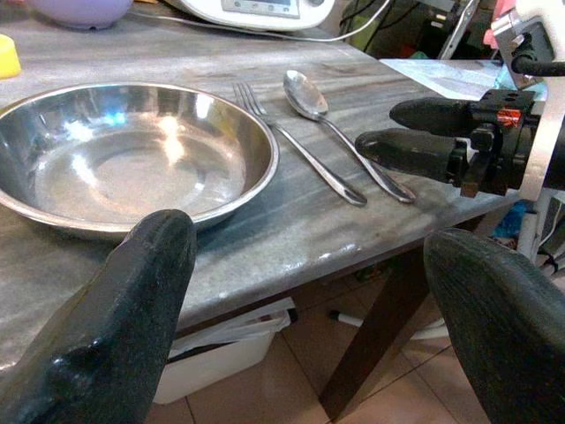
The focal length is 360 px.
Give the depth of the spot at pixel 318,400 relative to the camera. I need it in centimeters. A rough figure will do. 84 cm
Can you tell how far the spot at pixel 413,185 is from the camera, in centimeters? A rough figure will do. 28 cm
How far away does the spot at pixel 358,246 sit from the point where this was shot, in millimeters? 226 mm
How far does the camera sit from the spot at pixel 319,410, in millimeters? 824 mm
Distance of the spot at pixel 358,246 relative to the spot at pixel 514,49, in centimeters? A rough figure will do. 14 cm
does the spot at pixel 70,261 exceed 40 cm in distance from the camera no
